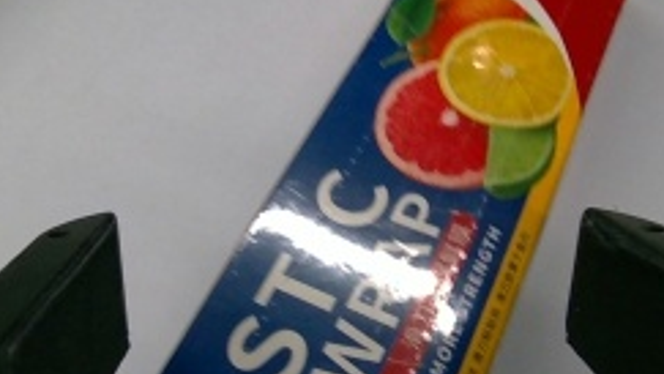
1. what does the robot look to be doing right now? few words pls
Probably lining up to grasp something
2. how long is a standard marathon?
A marathon is about 42.2 km long.
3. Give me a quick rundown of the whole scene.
A mostly blue box with fruit pictures and large pale lettering lies at an angle on a plain light grey surface. Light glares off its shiny face. Two dark gripper fingers show at the lower left and lower right edges.
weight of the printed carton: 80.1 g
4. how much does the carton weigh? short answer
80.1 g
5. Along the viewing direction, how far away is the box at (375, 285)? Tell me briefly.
The scene depth at the box at (375, 285) is 10.6 centimeters.
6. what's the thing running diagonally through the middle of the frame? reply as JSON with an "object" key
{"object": "box of plastic wrap"}
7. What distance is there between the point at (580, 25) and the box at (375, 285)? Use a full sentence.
A string stretched from the point at (580, 25) to the box at (375, 285) would measure 7.7 centimeters.
